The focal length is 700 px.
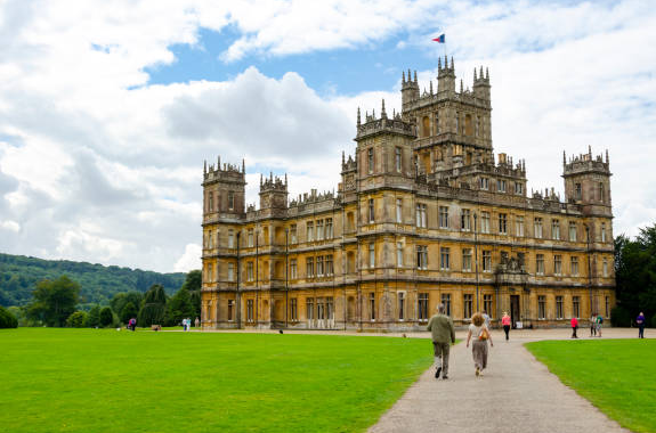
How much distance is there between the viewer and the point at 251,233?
76901mm

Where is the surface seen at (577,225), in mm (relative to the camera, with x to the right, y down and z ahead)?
(26161, 896, 72701)

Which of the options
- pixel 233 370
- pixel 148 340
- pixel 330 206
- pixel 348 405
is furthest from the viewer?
pixel 330 206

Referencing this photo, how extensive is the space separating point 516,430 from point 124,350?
25488 millimetres

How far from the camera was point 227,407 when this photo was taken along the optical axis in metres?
15.0

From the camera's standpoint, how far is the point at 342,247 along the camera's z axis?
64667 millimetres

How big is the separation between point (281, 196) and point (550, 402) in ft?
200

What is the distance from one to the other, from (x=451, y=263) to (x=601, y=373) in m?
40.6

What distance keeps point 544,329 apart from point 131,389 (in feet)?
177

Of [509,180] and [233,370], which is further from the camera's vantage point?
[509,180]

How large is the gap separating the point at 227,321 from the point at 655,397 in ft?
211

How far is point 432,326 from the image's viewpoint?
67.0 feet

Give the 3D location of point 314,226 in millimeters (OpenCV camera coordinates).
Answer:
(-1375, 976, 69939)

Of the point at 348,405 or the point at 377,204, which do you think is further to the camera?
the point at 377,204

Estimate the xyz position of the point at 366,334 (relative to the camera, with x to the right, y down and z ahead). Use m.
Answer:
(2.95, 8.96, 52.72)

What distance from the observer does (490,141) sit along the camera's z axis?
77.0 metres

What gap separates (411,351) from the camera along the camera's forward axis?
1231 inches

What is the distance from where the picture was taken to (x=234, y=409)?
1466 centimetres

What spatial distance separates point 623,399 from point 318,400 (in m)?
7.00

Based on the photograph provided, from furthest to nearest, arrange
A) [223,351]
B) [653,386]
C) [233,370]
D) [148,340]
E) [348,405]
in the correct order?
[148,340]
[223,351]
[233,370]
[653,386]
[348,405]

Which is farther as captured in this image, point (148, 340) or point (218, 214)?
point (218, 214)

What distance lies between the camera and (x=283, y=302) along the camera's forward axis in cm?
7378

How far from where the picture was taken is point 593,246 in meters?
72.2
